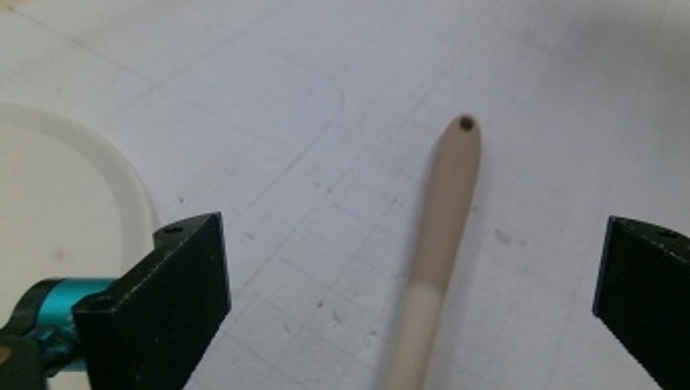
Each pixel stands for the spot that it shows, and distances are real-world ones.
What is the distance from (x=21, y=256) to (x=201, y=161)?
8.6 centimetres

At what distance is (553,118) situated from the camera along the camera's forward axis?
276 millimetres

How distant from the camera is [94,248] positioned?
18.3 centimetres

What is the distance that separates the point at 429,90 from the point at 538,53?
4.10 inches

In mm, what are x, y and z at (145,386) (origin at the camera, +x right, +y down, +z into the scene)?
(-30, 29, 67)

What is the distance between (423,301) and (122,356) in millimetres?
143

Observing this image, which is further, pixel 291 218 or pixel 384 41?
pixel 384 41

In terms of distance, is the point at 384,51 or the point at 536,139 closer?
the point at 536,139

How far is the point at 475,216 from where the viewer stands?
221mm

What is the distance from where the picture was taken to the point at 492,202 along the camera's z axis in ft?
0.75

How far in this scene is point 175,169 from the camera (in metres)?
0.23

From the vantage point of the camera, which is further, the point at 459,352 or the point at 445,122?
the point at 445,122

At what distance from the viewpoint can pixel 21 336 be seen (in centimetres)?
6.4

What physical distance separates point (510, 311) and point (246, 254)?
0.12 meters

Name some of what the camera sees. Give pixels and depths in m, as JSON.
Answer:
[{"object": "slotted spoon", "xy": [435, 275], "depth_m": 0.197}]

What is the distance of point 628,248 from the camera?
0.281ft

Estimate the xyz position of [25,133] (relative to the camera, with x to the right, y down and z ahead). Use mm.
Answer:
(-153, -29, 219)

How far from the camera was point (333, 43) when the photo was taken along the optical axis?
12.13 inches
